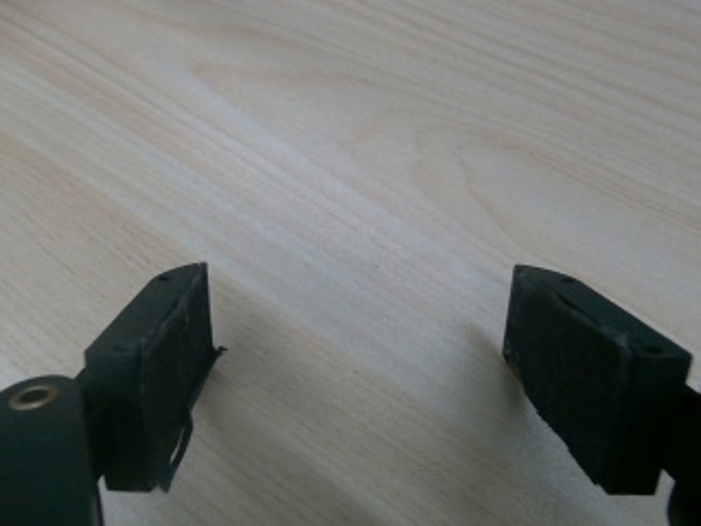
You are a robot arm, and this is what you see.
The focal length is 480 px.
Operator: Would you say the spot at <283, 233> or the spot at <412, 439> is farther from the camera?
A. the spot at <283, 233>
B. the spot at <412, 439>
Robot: A
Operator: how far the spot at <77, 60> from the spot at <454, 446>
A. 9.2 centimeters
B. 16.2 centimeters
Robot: B
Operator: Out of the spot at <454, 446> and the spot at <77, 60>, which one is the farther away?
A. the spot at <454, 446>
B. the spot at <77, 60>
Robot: B
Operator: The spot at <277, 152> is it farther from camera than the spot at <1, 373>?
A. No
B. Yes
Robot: B
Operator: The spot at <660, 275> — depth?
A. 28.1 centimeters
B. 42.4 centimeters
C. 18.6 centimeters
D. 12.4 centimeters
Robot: D
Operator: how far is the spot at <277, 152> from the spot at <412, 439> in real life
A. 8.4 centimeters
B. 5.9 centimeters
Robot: A
